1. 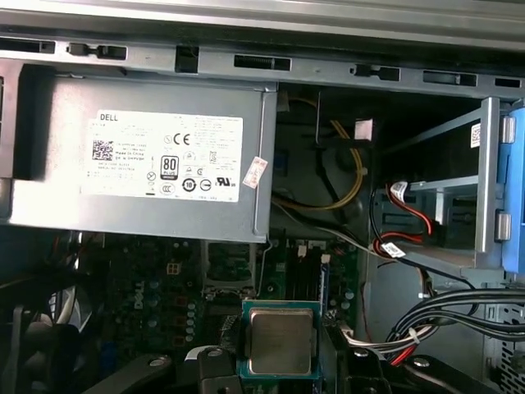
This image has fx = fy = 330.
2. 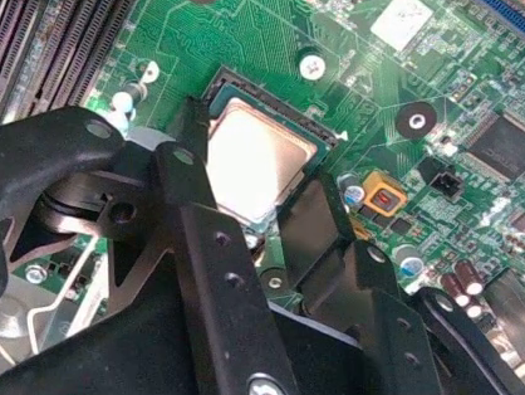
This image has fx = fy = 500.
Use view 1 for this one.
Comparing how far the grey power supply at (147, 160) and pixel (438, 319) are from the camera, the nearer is the grey power supply at (147, 160).
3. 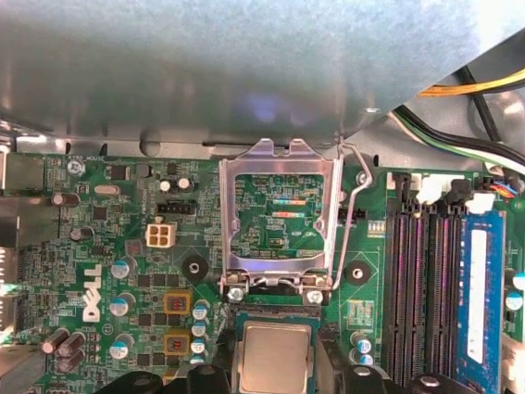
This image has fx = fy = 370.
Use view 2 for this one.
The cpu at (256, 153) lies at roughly 5.9 inches from the camera.
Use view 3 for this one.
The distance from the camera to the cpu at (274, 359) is 6.2 inches.
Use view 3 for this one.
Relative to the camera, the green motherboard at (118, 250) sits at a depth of 6.5 inches.
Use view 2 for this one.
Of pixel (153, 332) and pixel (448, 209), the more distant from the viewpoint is pixel (448, 209).
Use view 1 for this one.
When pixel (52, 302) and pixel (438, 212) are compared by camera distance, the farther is pixel (438, 212).
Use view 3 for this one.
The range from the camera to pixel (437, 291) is 6.5 inches.
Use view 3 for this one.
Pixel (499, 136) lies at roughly 7.1 inches from the camera.
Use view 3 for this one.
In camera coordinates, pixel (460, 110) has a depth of 7.2 inches.
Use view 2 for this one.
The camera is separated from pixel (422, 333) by 4.1 inches.
